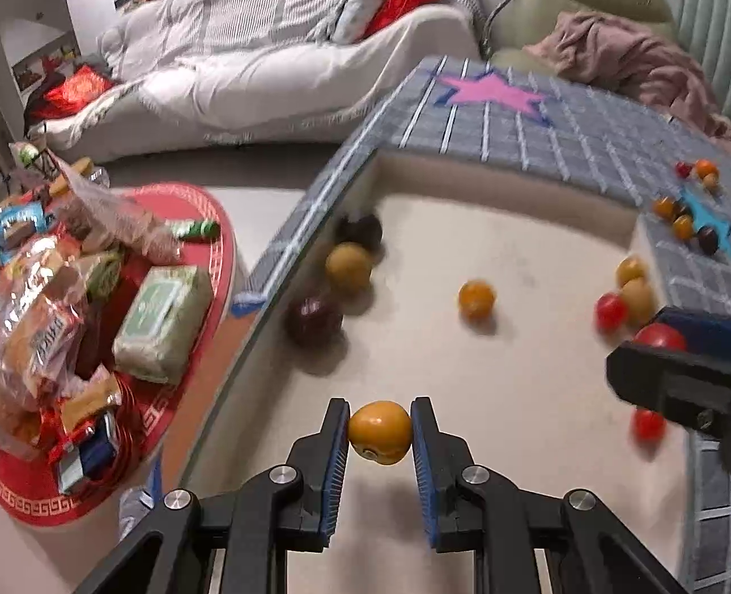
Out of the small orange fruit at column 381, row 432 and the green wrapped pack at column 161, row 321, the one further from the camera is the green wrapped pack.
The photo places the red round mat at column 218, row 263 at a depth of five hundred seven millimetres.
Between point column 549, row 190 and point column 293, row 22, the one that comes first in depth is point column 549, row 190.
Measured point to point, the green wrapped pack at column 161, row 321 and the small orange fruit at column 381, row 432 are three hundred sixty-five millimetres apart.
The depth of point column 629, row 88 is six hundred fifty-nine millimetres.
The 3D distance between the red round mat at column 218, row 263 and point column 629, row 88 comes to one thousand one hundred thirty-nine millimetres.
Between point column 293, row 22 and point column 129, row 365, the distance is one thousand five hundred fifty-five millimetres.
From the viewpoint of this photo, point column 129, row 365 is three hundred fifty-five millimetres away.
